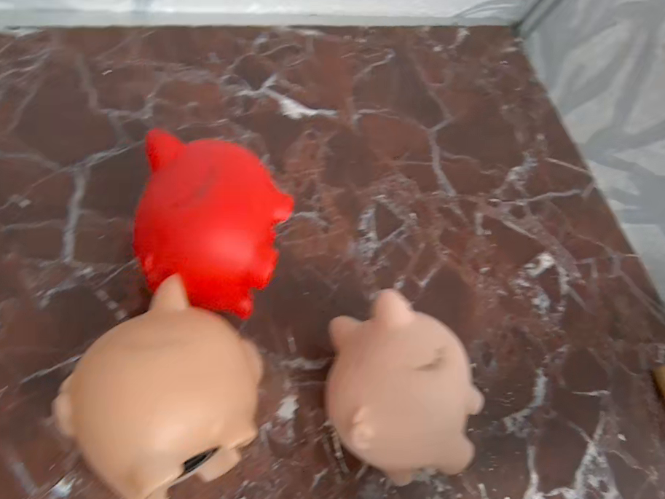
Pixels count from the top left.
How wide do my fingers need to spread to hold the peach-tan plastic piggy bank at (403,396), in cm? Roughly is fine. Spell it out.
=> eleven centimetres
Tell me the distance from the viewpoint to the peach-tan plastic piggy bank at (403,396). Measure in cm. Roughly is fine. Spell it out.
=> thirty-three centimetres
